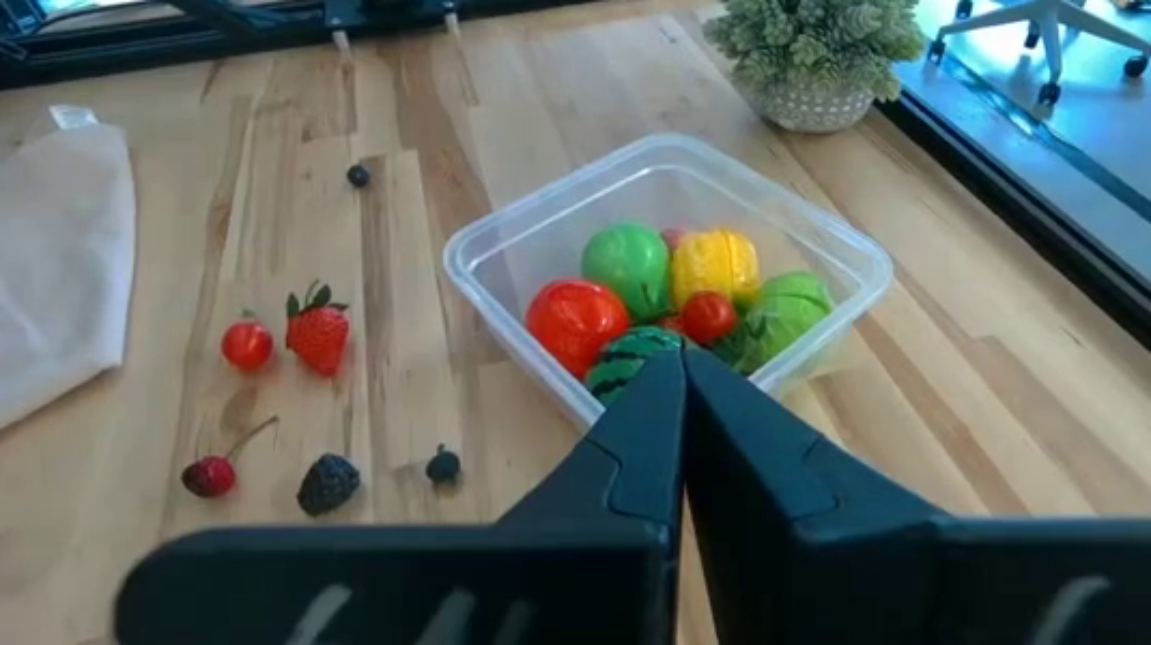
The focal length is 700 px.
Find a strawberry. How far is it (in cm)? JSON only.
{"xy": [319, 325], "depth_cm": 37.2}
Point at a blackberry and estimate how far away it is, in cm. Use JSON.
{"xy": [330, 486], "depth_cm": 31.8}
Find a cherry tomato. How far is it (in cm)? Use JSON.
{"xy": [706, 312], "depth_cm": 34.4}
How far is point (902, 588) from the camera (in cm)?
3.9
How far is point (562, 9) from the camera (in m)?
0.73
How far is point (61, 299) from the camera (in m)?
0.42
